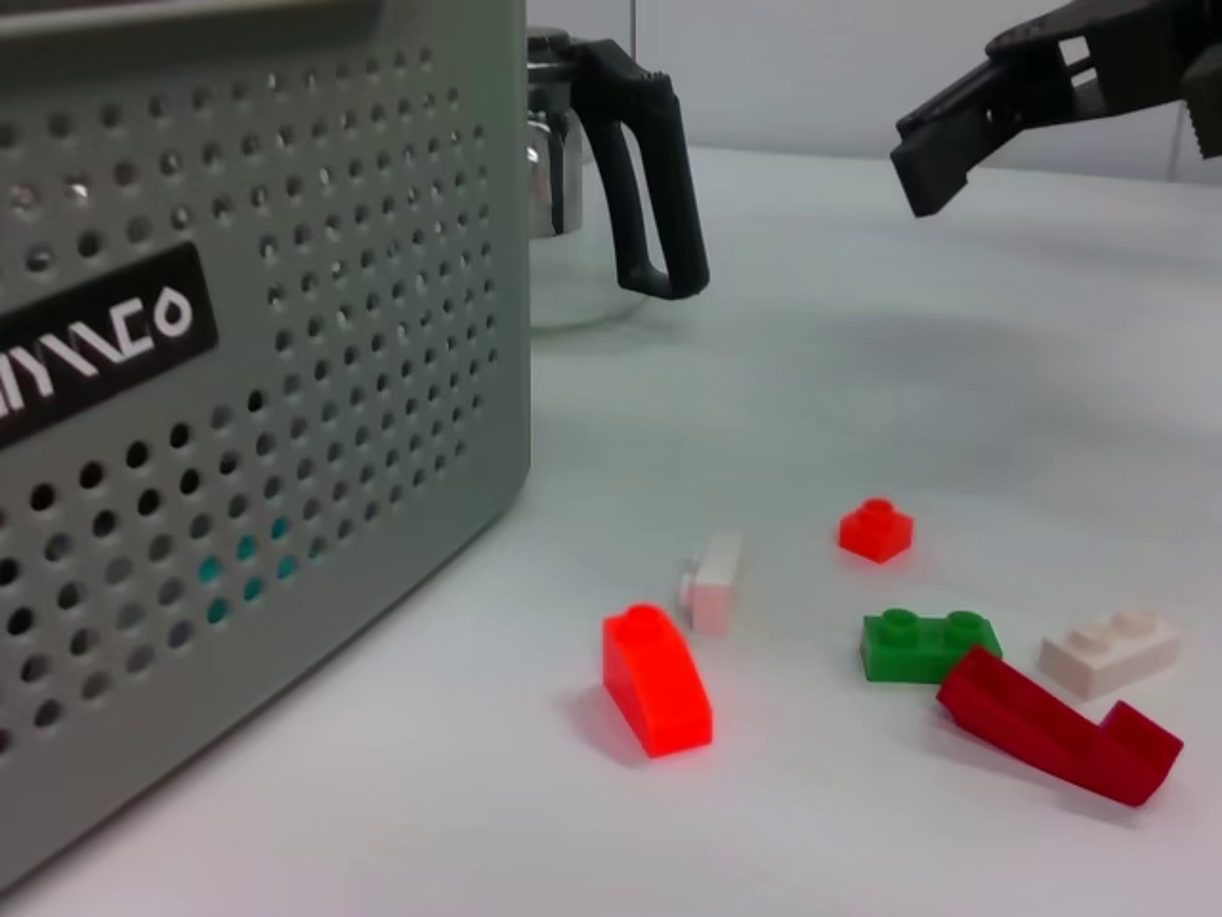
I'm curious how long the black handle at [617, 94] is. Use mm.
108
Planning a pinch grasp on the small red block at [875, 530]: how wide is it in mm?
19
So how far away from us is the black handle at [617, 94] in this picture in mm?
472
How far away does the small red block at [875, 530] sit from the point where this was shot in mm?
343
